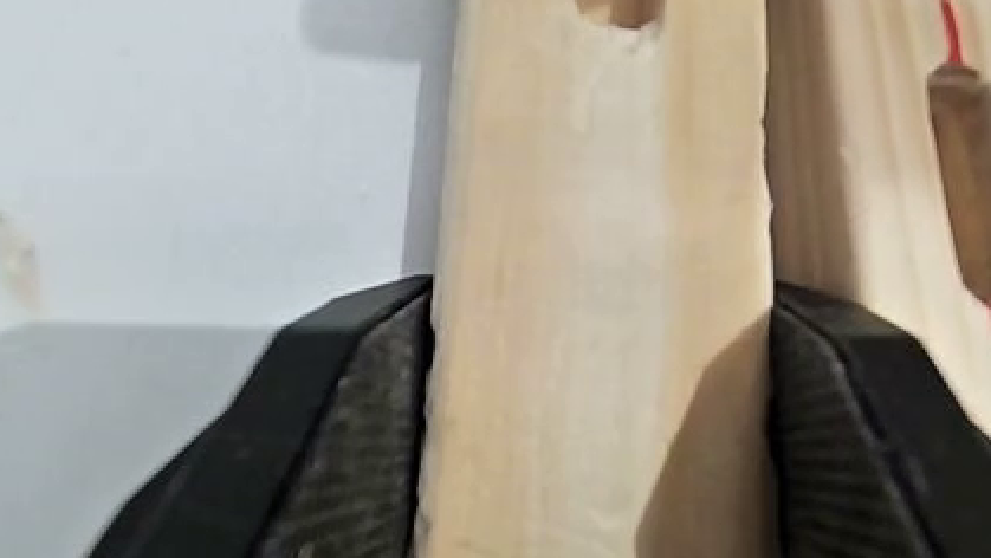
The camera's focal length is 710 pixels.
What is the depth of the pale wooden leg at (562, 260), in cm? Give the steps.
Real size ≈ 4.1 cm
Opposite edges: (436, 260), (769, 260)
Size in pixels = 769 - 436 = 333 px
Distance = focal length × real size / size in pixels = 710 × 4.1 / 333 = 8.7 cm
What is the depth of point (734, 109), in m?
0.10
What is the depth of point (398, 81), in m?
0.11
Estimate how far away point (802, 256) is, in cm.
10.2
